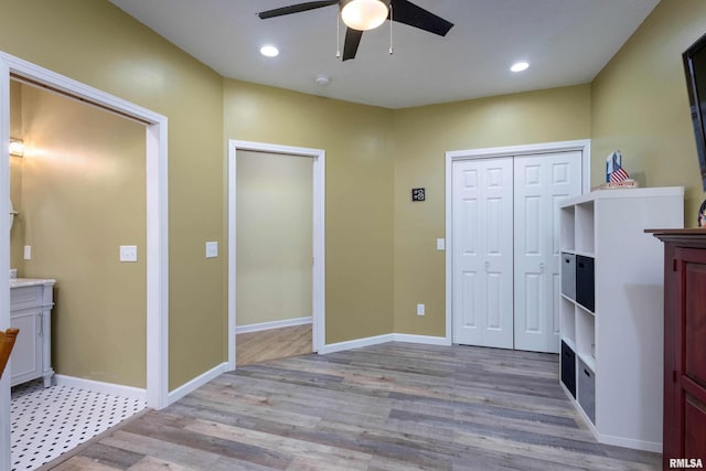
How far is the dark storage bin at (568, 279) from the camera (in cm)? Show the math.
Edges: (568, 252), (568, 298)
Physical size ≈ 36.0 cm
Size in the image = 298 - 252 = 46 px
Focal length ≈ 320 px
Distance = focal length · physical size / size in the image = 320 · 36.0 / 46 = 250.4 cm
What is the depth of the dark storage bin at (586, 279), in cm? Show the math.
Edges: (585, 255), (585, 307)
Physical size ≈ 35.8 cm
Size in the image = 307 - 255 = 52 px
Distance = focal length · physical size / size in the image = 320 · 35.8 / 52 = 220.3 cm
